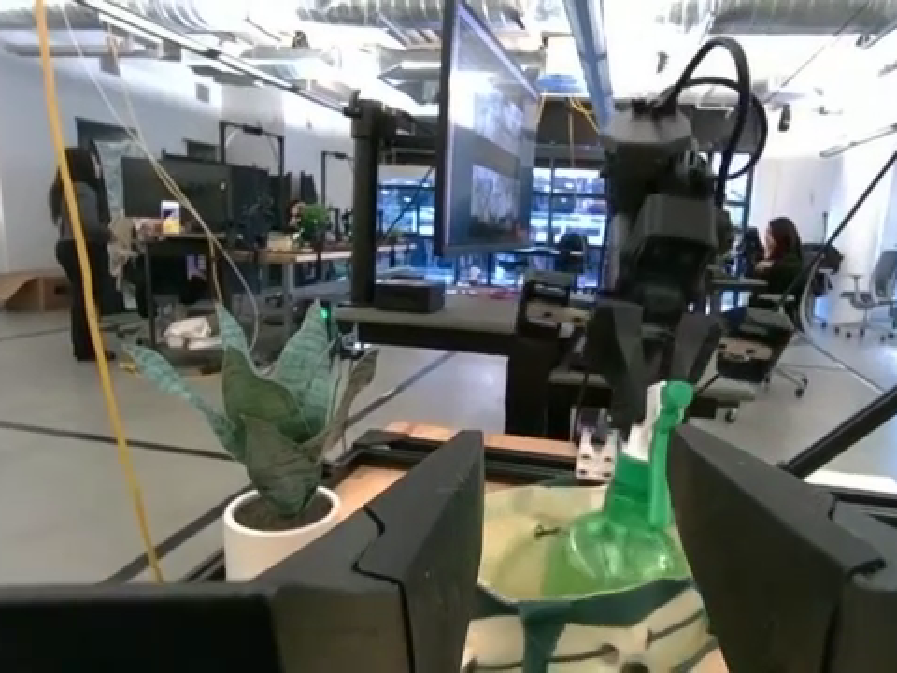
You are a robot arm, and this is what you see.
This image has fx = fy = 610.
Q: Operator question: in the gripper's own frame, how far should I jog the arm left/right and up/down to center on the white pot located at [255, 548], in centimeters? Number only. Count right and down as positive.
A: -21.3, 25.4
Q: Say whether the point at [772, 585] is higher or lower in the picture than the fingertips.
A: Lower
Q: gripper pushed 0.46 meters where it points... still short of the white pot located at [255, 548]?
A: No
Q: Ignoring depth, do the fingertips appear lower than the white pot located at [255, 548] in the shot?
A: No
